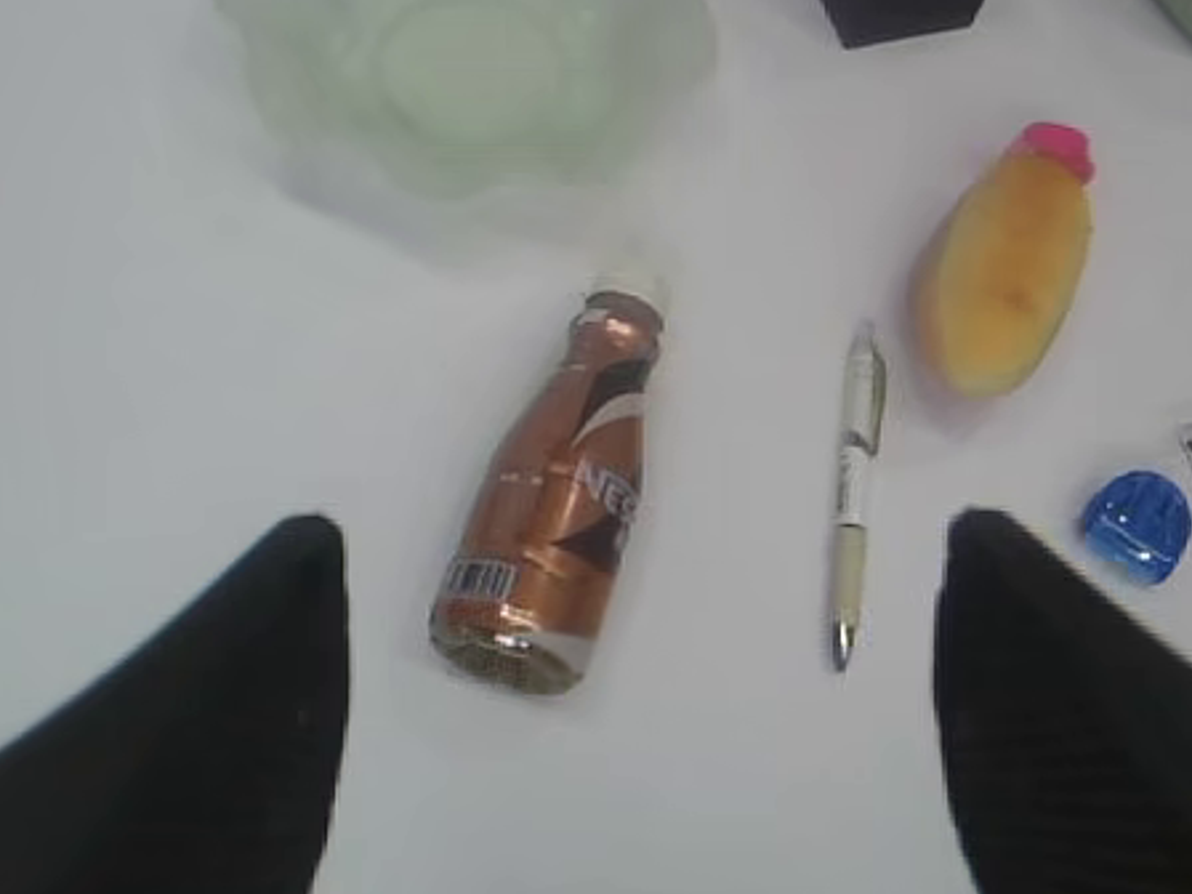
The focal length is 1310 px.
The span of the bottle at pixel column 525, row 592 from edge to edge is 54 mm.
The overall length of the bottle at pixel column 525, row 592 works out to 161 mm.
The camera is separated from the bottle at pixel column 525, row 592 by 437 mm.
